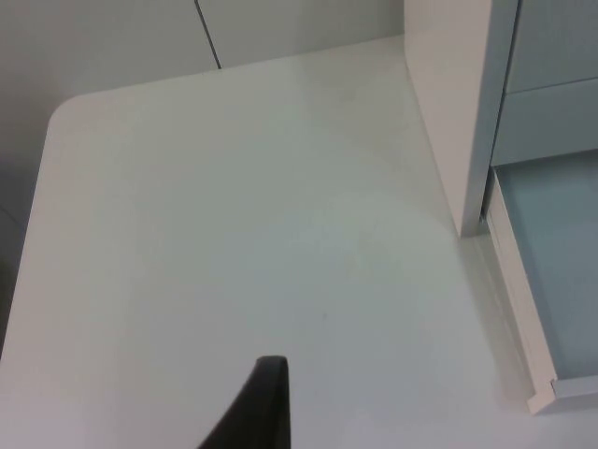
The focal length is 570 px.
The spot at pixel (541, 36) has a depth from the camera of 34.0 centimetres.
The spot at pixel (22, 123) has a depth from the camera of 74.5 centimetres.
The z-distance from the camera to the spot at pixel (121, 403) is 48.9 centimetres.
